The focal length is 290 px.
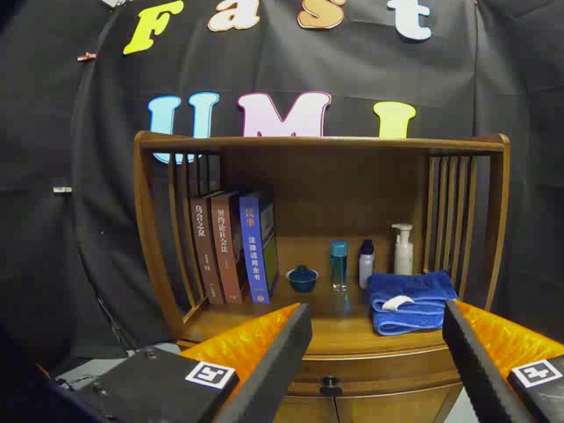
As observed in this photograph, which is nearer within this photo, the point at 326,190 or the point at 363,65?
the point at 326,190

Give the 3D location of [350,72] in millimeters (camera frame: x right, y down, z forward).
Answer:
(227, -610, 960)

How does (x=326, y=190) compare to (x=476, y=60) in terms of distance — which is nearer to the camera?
(x=326, y=190)

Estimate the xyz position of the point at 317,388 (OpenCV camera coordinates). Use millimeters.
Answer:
(29, 375, 439)

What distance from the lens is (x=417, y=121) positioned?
965mm

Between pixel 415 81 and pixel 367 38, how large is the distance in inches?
11.46

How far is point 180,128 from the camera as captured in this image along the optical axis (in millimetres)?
1071

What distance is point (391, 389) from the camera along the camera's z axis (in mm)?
428

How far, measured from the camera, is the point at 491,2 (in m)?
0.701

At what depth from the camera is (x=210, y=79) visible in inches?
40.35

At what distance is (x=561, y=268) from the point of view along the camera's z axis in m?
0.568

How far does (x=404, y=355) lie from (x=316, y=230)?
423 millimetres

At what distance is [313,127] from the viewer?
1.027m

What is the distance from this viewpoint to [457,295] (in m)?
0.457

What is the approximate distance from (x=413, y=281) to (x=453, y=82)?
95.6 cm

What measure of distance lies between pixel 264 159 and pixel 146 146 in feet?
1.240

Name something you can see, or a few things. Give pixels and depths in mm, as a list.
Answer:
- small blue lidded cup (302, 278): 656 mm
- folded blue towel (411, 303): 448 mm
- drawer (372, 375): 416 mm

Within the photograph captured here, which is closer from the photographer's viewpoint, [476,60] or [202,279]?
[202,279]
